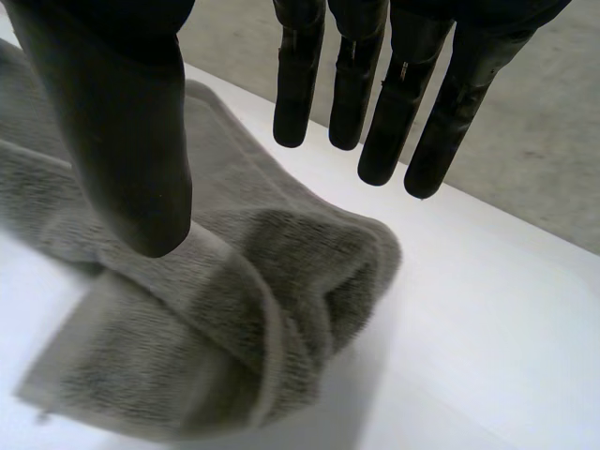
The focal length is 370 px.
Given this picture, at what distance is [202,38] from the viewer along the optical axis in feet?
2.709

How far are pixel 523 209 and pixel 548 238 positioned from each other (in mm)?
71

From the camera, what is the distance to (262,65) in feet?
2.572

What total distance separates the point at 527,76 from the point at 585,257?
309 millimetres

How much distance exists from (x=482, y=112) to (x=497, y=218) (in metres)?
0.187

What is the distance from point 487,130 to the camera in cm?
64.4

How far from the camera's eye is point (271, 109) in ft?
2.498

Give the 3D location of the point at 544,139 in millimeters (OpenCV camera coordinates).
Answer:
(415, -139, 613)

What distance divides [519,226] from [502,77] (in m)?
0.251

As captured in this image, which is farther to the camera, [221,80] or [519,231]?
[221,80]

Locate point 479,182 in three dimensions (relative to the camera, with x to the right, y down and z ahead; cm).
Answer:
(33.6, -7.3, 67.7)

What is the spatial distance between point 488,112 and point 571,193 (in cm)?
19.5

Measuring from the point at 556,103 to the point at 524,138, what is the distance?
2.63 inches

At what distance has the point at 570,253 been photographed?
58.1 centimetres

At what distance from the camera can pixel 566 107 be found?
0.587 metres

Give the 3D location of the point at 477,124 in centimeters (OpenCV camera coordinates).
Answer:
(31.9, -17.3, 64.8)

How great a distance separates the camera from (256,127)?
2.147 feet

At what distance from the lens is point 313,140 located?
66.4cm

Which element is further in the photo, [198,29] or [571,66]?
[198,29]

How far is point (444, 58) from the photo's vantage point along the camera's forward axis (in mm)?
635

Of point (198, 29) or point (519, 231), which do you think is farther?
point (198, 29)
